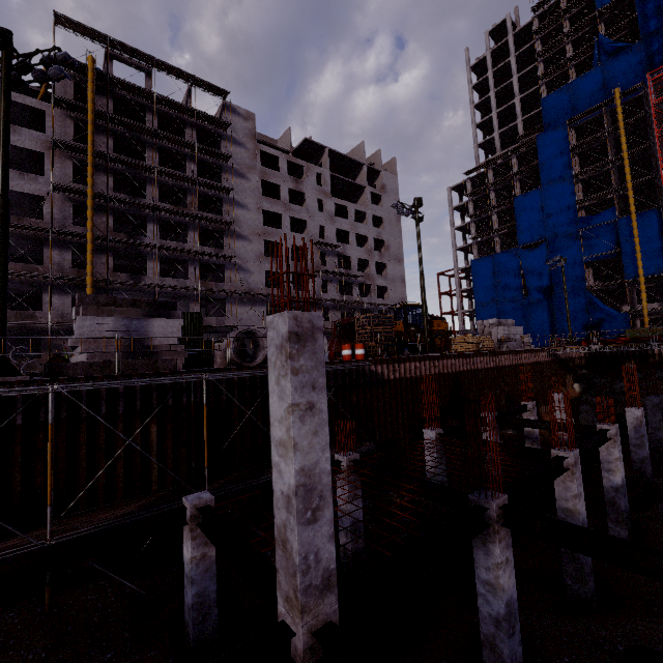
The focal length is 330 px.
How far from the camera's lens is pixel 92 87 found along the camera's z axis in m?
30.1

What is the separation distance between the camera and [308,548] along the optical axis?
432 cm

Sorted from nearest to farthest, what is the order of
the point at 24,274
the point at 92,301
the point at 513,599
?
the point at 513,599, the point at 92,301, the point at 24,274

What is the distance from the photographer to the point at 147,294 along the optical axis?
3350 cm

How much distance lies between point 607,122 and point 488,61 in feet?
95.8

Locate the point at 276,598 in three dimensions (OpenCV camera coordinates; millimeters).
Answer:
(-879, 4231, 5258)

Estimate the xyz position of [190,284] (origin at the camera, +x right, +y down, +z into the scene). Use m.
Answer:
(-15.37, -5.12, 36.03)

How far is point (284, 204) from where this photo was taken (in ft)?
146

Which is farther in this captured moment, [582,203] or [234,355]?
[582,203]

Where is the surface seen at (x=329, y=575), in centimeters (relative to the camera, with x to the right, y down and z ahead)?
(-2, 330, 448)

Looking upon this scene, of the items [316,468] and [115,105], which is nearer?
[316,468]

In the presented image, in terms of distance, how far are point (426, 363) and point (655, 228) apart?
4010 centimetres

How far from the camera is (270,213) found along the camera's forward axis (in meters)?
45.1

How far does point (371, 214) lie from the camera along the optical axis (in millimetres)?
55062

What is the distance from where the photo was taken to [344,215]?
56438 millimetres

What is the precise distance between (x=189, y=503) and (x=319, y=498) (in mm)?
5239

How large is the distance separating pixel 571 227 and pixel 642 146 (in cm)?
1099

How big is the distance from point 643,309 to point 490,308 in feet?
62.6

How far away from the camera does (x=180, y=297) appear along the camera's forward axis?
127ft

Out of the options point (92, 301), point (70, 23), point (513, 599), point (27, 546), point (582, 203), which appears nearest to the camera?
point (513, 599)

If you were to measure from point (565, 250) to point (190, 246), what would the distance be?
49.9 metres

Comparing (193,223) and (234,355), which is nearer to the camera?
(234,355)

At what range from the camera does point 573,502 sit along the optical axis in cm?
1029
